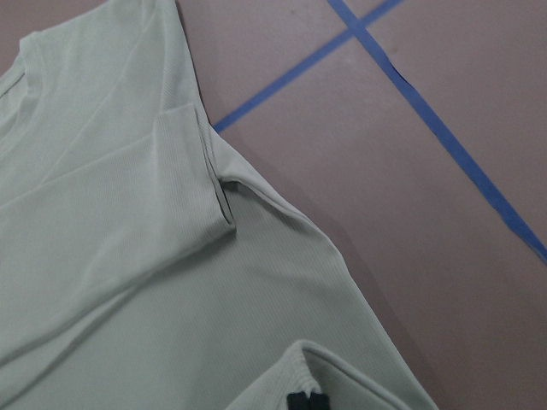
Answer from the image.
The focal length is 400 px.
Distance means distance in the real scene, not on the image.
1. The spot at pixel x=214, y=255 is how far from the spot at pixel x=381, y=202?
The distance separating the spot at pixel x=381, y=202 and the spot at pixel x=214, y=255 is roughly 0.14 m.
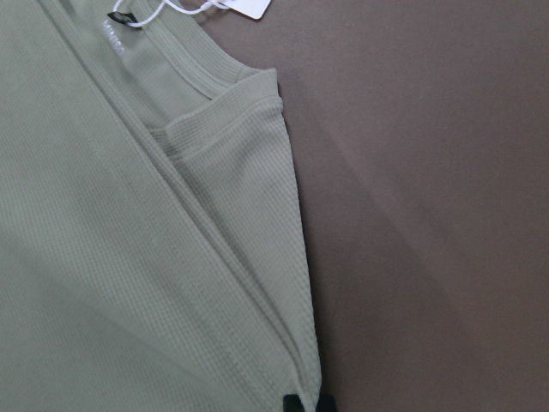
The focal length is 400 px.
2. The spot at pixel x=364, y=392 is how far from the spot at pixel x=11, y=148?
The distance separating the spot at pixel x=11, y=148 and the spot at pixel x=364, y=392 is roughly 0.24 m.
